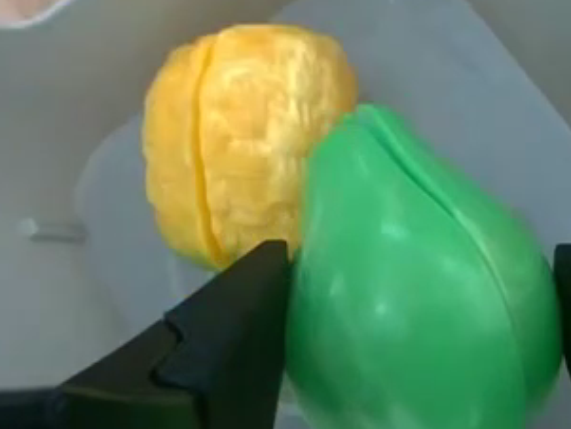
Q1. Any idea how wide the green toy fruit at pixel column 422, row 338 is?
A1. about 0.045 m

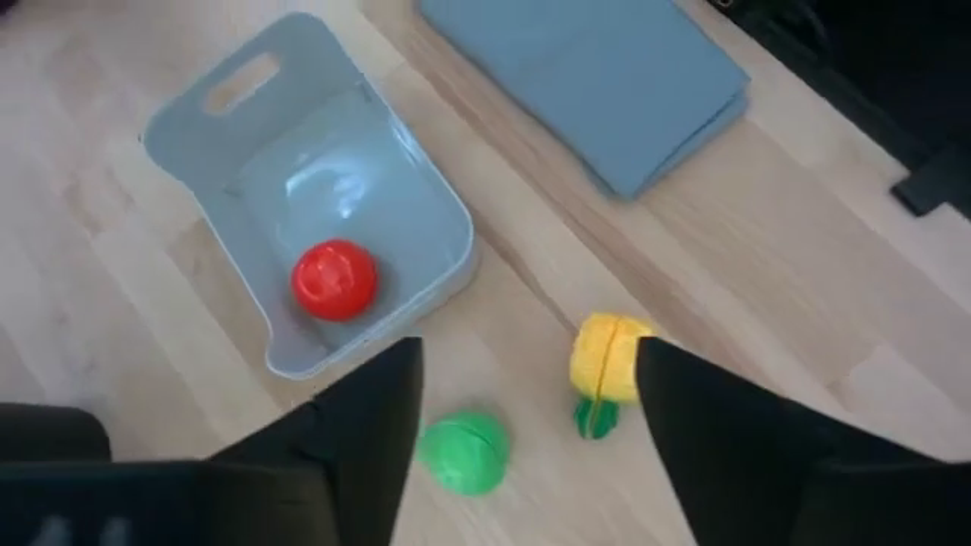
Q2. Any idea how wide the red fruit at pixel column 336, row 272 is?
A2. about 0.052 m

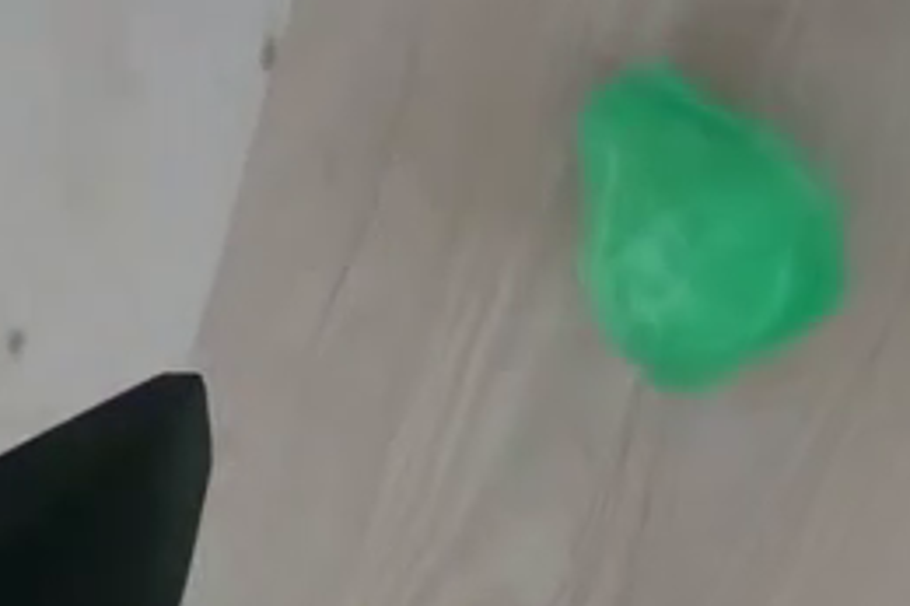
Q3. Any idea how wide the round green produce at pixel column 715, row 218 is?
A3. about 0.045 m

